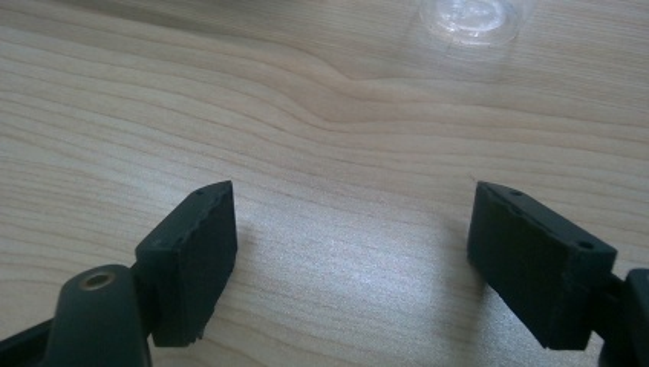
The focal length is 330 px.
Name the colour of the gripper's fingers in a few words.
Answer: Black or very dark grey.
So how far away from us is the tabletop at pixel column 306, row 115 in this picture? Reply in plain English.
Answer: Measured from the camera, the tabletop at pixel column 306, row 115 is 13.2 centimetres away.
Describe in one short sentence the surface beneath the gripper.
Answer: It is a smooth, light-coloured surface with a wavy wood grain.
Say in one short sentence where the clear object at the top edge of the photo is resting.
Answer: The clear object is resting on the wood-grain surface.
